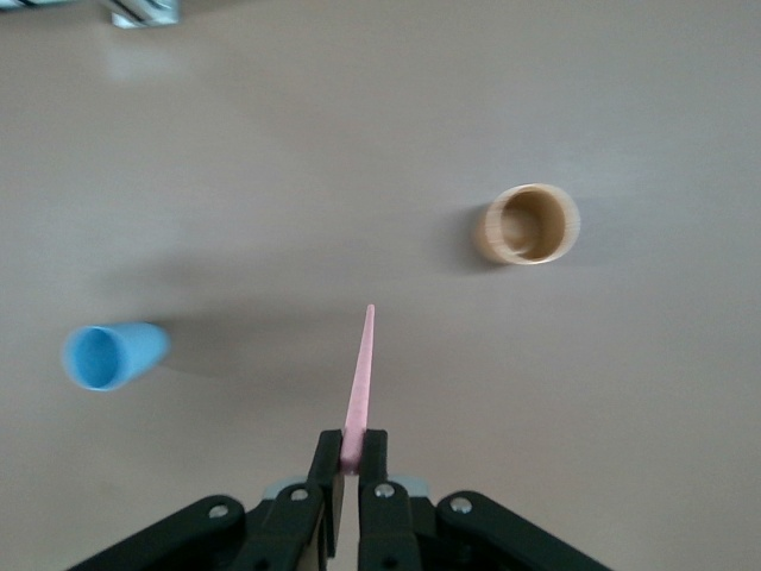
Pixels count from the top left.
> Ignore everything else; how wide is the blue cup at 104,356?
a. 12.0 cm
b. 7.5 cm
b. 7.5 cm
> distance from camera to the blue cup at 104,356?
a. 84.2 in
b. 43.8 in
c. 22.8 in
c. 22.8 in
